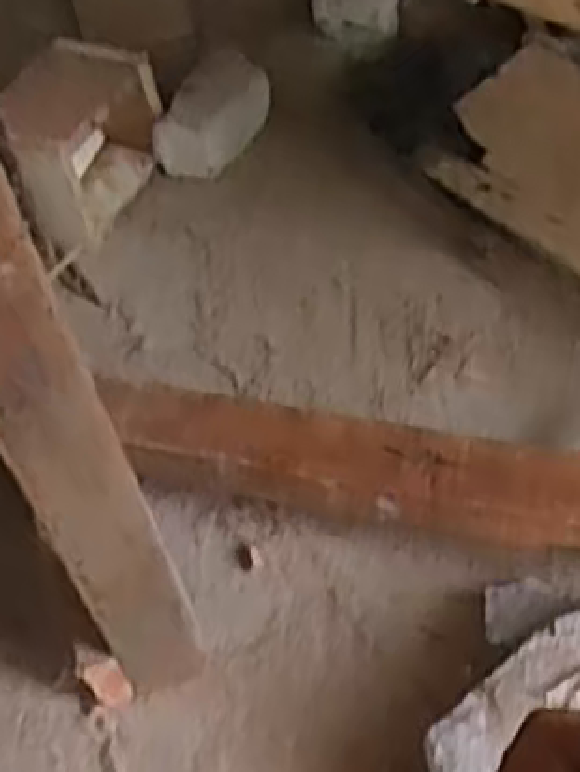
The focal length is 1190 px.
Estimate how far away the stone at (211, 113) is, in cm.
119.3
